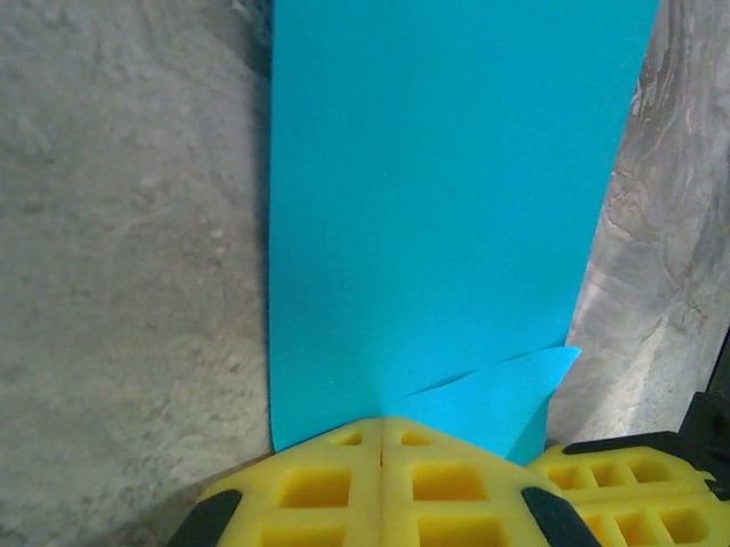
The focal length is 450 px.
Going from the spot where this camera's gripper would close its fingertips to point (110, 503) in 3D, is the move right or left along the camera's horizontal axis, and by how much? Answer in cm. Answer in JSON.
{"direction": "left", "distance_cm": 3.7}

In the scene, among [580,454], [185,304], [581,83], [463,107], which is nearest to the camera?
[185,304]

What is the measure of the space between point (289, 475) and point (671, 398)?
11.61 inches

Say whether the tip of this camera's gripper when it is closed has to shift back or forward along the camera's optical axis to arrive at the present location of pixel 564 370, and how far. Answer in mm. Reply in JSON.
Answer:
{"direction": "forward", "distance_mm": 50}

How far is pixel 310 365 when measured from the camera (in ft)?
0.25

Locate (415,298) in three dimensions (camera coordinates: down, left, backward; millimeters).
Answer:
(5, -9, -88)

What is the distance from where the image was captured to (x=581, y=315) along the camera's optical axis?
0.15 meters

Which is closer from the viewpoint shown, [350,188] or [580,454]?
[350,188]

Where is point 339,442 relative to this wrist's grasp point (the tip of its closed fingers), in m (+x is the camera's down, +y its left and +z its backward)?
(-0.005, 0.007, 0.013)

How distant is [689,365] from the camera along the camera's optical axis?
0.29 meters

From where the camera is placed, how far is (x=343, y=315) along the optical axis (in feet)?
0.25

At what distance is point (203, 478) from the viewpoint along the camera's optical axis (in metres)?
0.07

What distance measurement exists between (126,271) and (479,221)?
0.07 metres

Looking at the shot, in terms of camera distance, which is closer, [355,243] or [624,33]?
[355,243]

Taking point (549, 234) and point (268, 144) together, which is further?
point (549, 234)

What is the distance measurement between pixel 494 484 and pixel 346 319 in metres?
0.03

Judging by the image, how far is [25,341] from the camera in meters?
0.05

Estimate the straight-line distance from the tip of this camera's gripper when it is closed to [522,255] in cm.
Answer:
5.6

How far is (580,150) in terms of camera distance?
0.11 metres

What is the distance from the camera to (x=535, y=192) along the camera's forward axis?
0.10m

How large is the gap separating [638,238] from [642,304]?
0.04 metres

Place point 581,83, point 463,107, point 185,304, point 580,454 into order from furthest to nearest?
point 580,454 > point 581,83 > point 463,107 > point 185,304

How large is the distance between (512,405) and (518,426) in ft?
0.04

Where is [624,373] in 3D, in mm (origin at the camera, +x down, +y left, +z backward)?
(45, -114, -200)

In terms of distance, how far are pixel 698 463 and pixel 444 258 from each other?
110 millimetres

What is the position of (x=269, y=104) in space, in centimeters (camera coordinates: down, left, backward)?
(-2.3, 1.4, -6.0)

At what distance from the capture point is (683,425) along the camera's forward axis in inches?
6.50
